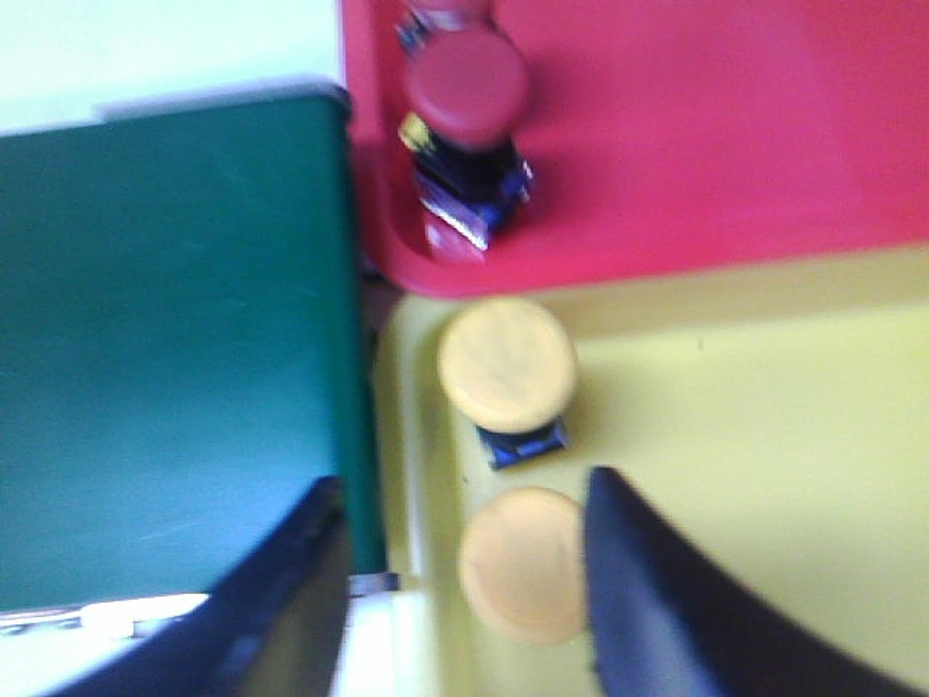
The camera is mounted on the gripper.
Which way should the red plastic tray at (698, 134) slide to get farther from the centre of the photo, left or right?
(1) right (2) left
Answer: (1) right
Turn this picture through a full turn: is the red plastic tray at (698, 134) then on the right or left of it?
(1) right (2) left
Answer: (1) right
